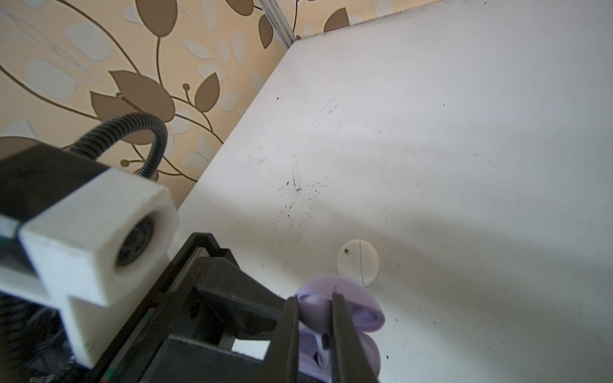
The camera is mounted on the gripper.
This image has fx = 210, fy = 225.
Input: how far behind the lilac earbud @ (313, 311), depth-wise, is the closed round white case @ (358, 262)? I need it in cm.
Output: Around 15.2 centimetres deeper.
Input: Judging from the image, how far is the closed round white case @ (358, 262) from the lilac earbud @ (313, 311)? I need it in cm.
Output: Around 16.3 centimetres, point to point.
Input: nearer the camera? the spot at (224, 188) or the spot at (233, 358)
Output: Pretty sure it's the spot at (233, 358).
Input: does the spot at (417, 246) sit further than 46 centimetres away from the lens
Output: No.
Input: how far is it the spot at (513, 49) to the spot at (224, 188)
I need it in cm.
Output: 54.7 centimetres
Input: Now determine: the spot at (563, 153) or the spot at (339, 157), which is farther from the camera?
Output: It would be the spot at (339, 157).
Input: What is the distance between the camera and the spot at (332, 199)? I need it in cm.
Output: Close to 32.7 centimetres.
Input: Depth estimate for the spot at (513, 49), please. I need it in cm.
Output: It's 29.6 centimetres away.
